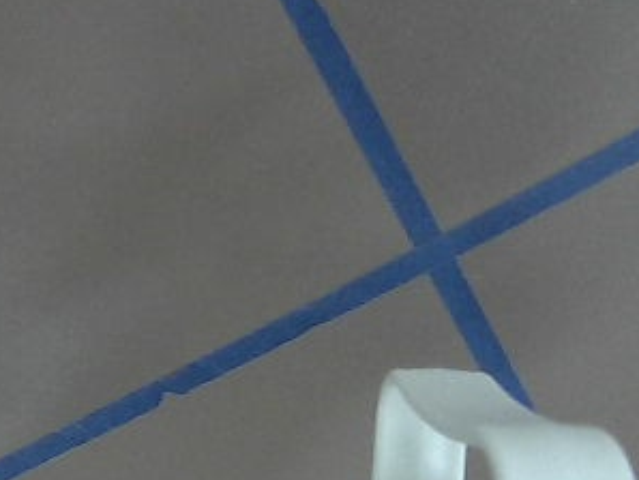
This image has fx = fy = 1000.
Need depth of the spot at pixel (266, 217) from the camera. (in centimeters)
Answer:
32.0 centimeters
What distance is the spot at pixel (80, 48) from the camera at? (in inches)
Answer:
11.7 inches
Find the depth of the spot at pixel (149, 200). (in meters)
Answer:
0.314 meters
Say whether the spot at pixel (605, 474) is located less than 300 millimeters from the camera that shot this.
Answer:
yes
